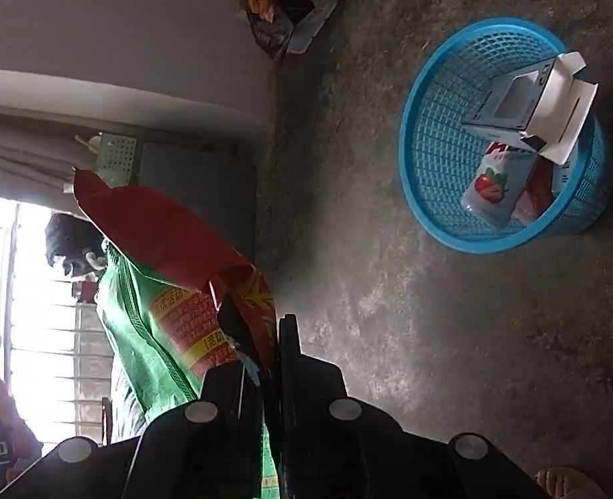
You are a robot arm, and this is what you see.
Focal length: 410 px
**Give me the range from the camera to the spot at (252, 42). Tell me briefly.**
Approximately 1320 mm.

**Give me the range from the camera to the strawberry packet at (495, 189). Tell me briefly.**
Approximately 412 mm.

**Give me the range from the camera to the white carton at (531, 105). Tell me briefly.**
Approximately 297 mm.

**Give me the range from the camera to the spot at (166, 50). Tell me briefly.**
Approximately 1162 mm.

**Give me the range from the camera to the blue plastic basket at (445, 165). Tell me briefly.**
Approximately 487 mm.

**Give me the range from the camera to the spot at (135, 240). Tell me briefly.**
Approximately 122 mm.

**What depth would a depth sensor at the camera report for the spot at (292, 184)? Tell me briefly.**
Somewhere near 1173 mm.

